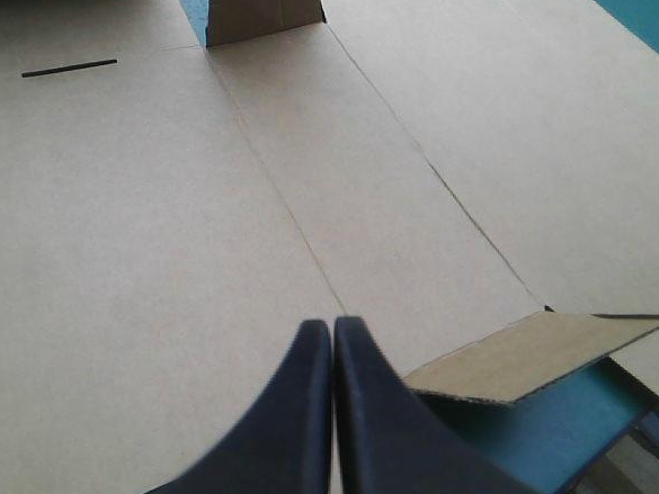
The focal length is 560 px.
[request] Need to know: does aligning with the thin black slit at pixel [70, 68] require a leftward move of the jaws? Answer in JSON.
[reply] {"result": true}
[request] So how far away from us is the thin black slit at pixel [70, 68] in this picture? Report lengths in millimeters. Roughly is fine. Answer in JSON.
[reply] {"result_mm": 370}
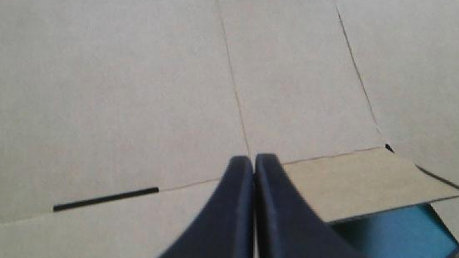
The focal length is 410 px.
[request] Need to know: does aligning with the board at pixel [153, 48] require a leftward move of the jaws? Answer in JSON.
[reply] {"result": true}
[request] So how far away from us is the board at pixel [153, 48] in this picture? Report lengths in millimeters. Roughly is fine. Answer in JSON.
[reply] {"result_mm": 330}
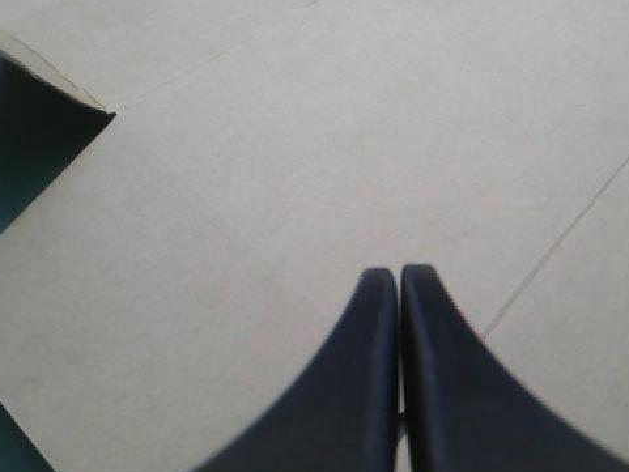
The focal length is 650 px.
[request] So how far away from us is the box at pixel [373, 98] in this picture? Report lengths in millimeters. Roughly is fine. Answer in JSON.
[reply] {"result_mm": 340}
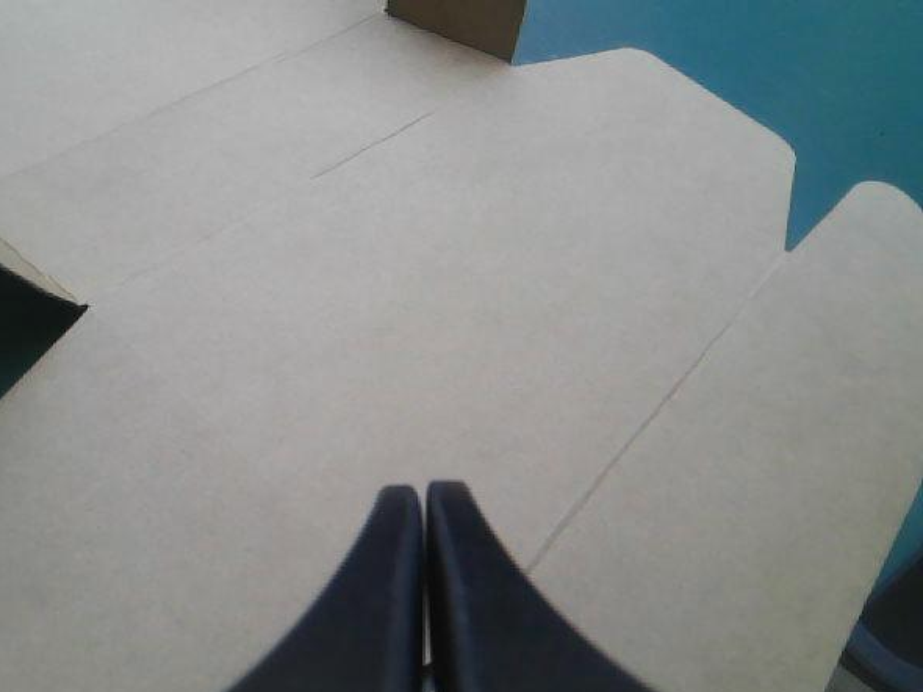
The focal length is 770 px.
[request] So how far away from us is the flat board at pixel [393, 282] in this picture? Report lengths in millimeters. Roughly is fine. Answer in JSON.
[reply] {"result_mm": 341}
